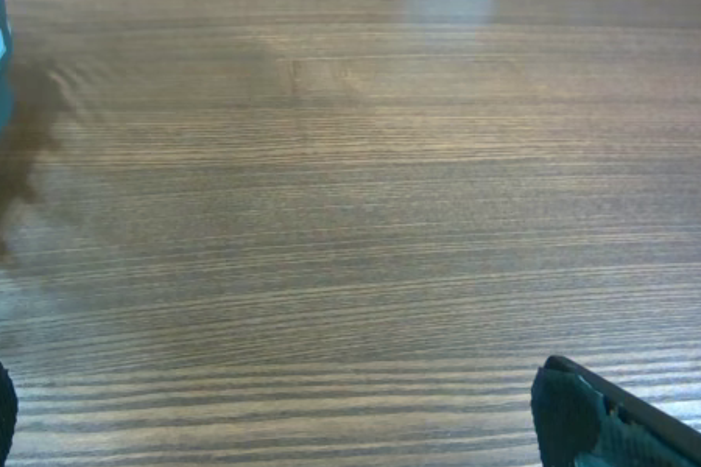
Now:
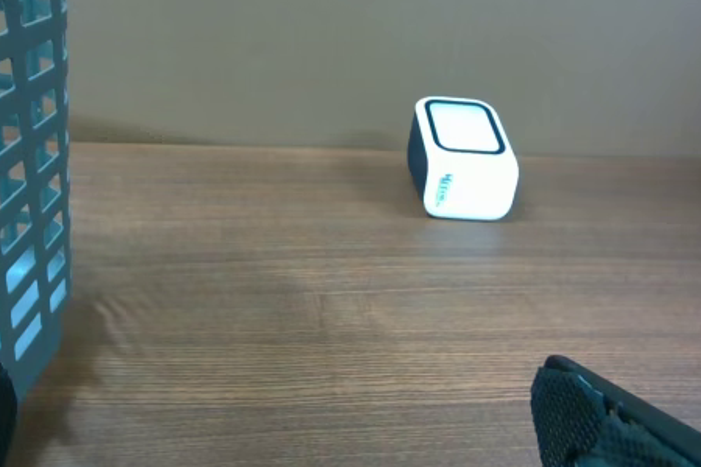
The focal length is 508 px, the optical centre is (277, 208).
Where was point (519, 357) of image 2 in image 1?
[496, 120]
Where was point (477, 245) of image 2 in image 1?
[466, 12]
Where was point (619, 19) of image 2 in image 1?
out of view
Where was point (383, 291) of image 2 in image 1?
[361, 58]
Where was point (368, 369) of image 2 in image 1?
[340, 132]
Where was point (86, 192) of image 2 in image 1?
out of view
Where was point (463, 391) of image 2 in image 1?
[435, 151]
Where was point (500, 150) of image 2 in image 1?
out of view
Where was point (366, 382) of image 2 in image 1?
[338, 143]
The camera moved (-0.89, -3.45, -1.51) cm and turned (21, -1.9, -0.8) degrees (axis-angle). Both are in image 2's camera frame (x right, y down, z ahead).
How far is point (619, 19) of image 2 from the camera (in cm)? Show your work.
In image 1: out of view, so can't triangulate
Depth by eye ≈ 58.3 cm
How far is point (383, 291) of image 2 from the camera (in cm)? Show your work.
In image 1: (361, 58)
Lens distortion: small
With the camera's turn undone = (361, 58) rotated by (-21, 1.9, 0.8) degrees = (376, 249)
Disparity in y = 249 - 291 = -42 px
Pixels from centre = 249 - 208 = 41 px
Depth = (focal length · move down - pixels from centre · move ahead) / disparity = (508 · (-3.45) - 41 · (-1.51)) / (-42) = (-1752.6 - (-61.91)) / (-42) = -1690.69 / (-42) = 40.3 cm
